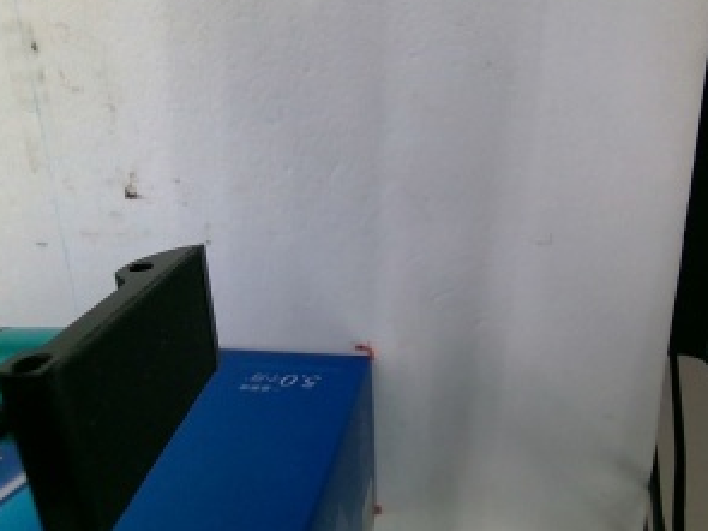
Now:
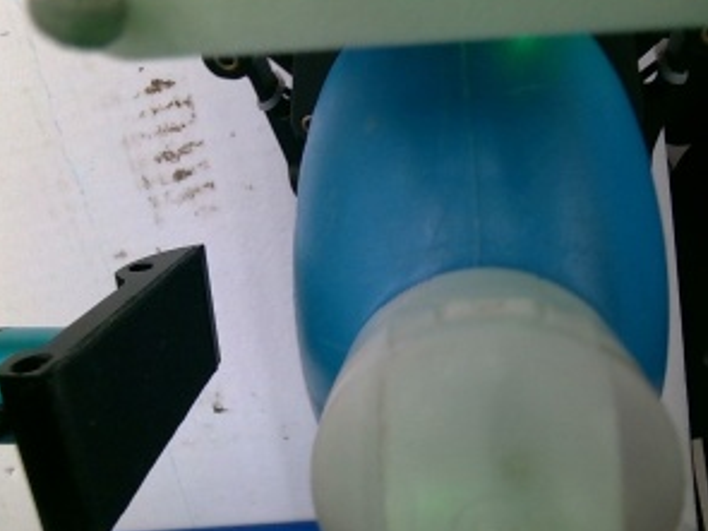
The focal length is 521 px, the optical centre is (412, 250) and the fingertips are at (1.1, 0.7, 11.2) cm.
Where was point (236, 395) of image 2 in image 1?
[155, 179]
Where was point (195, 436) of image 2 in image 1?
[99, 227]
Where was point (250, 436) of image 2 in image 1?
[167, 233]
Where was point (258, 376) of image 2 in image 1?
[182, 159]
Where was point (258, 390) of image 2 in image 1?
[182, 176]
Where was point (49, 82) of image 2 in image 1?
out of view
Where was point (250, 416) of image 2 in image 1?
[169, 209]
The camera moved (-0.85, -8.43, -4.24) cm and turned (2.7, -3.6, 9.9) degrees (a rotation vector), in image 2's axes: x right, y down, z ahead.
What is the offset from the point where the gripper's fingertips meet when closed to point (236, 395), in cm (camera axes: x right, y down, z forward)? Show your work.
Same point in image 1: (155, 179)
Lens distortion: small
Without the rotation = (155, 179) rotated by (-2.7, 3.6, -9.9) degrees = (189, 246)
Shift in y = 246 − 395 = -149 px
Pixels from centre = 246 − 250 = -4 px
Depth = (focal length × move down − pixels from centre × move ahead) ÷ shift = (521 × (-8.43) − (-4) × (-4.24)) ÷ (-149) = (-4392.03 − 16.96) ÷ (-149) = -4408.99 ÷ (-149) = 29.6 cm
Right of the camera = (x − centre x) × depth ÷ focal length = (236 − 412) × 29.6 ÷ 521 = -10.0 cm
Down from the camera = (y − centre y) × depth ÷ focal length = (395 − 250) × 29.6 ÷ 521 = 8.2 cm
From the fingertips = (right, down, depth) − fingertips = (-10.0, 8.2, 29.6) − (1.1, 0.7, 11.2) = (-11.1, 7.5, 18.4) cm
If I closed now, would that point be between the fingertips? no
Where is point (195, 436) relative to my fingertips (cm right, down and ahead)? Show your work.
Same point in image 1: (99, 227)
Lens distortion: small
Without the rotation = (99, 227) rotated by (-2.7, 3.6, -9.9) degrees = (144, 301)
Shift in y = 301 − 436 = -135 px
Pixels from centre = 301 − 250 = 51 px
Depth = (focal length × move down − pixels from centre × move ahead) ÷ shift = (521 × (-8.43) − 51 × (-4.24)) ÷ (-135) = (-4392.03 − (-216.24)) ÷ (-135) = -4175.79 ÷ (-135) = 30.9 cm
Right of the camera = (x − centre x) × depth ÷ focal length = (195 − 412) × 30.9 ÷ 521 = -12.9 cm
Down from the camera = (y − centre y) × depth ÷ focal length = (436 − 250) × 30.9 ÷ 521 = 11.0 cm
From the fingertips = (right, down, depth) − fingertips = (-12.9, 11.0, 30.9) − (1.1, 0.7, 11.2) = (-14.0, 10.3, 19.7) cm
If I closed now, would that point be between the fingertips? no
